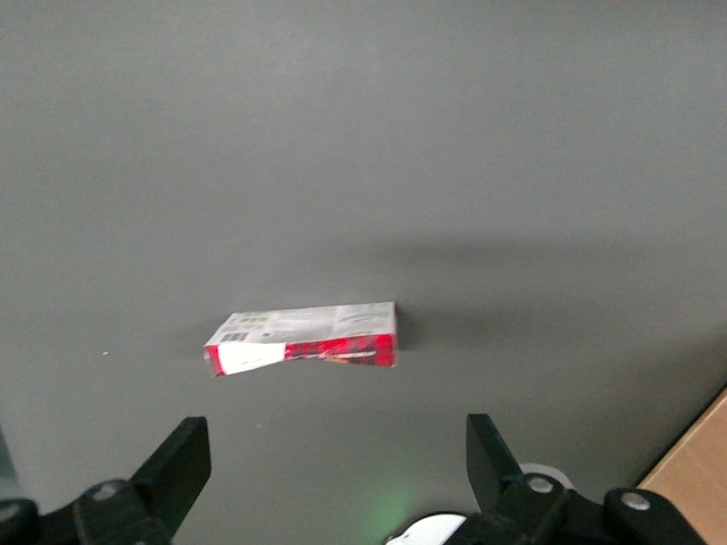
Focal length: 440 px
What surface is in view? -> A plain grey surface
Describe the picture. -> A small red and white box with a checked pattern lies on a plain grey surface, with two black gripper fingers at the bottom and a light brown object at the lower right.
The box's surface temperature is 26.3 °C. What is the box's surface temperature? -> The box's surface temperature is 26.3 °C.
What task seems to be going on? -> Reaching to pick up a small box
which is deeper the spot at pixel (700, 361) or the spot at pixel (477, 505) -> spot at pixel (477, 505)
Depth check: which is nearer the camera, the spot at pixel (618, 390) or the red cookie box near (302, 338)? -> red cookie box near (302, 338)
